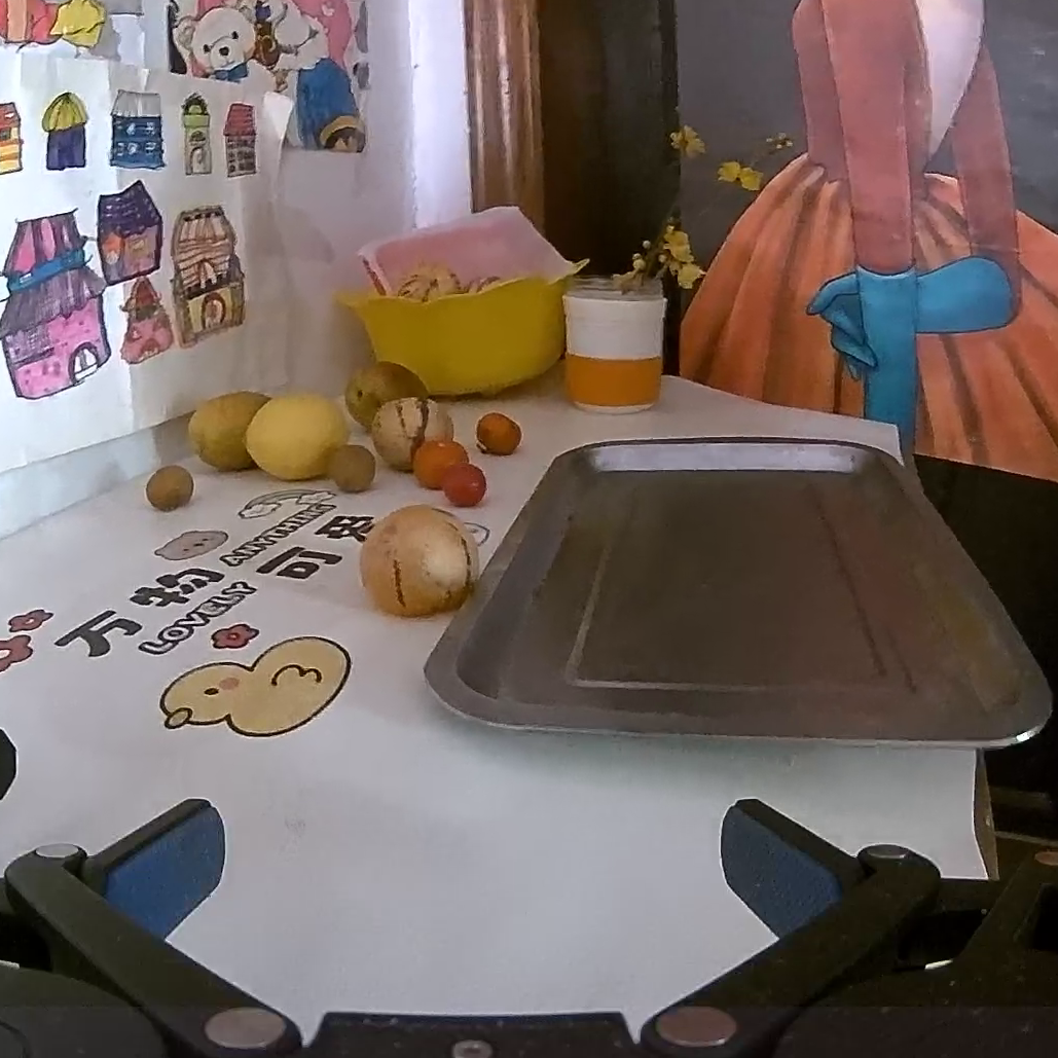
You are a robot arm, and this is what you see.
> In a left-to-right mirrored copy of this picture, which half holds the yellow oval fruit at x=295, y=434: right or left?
right
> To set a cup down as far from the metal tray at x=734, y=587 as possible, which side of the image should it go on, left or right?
left
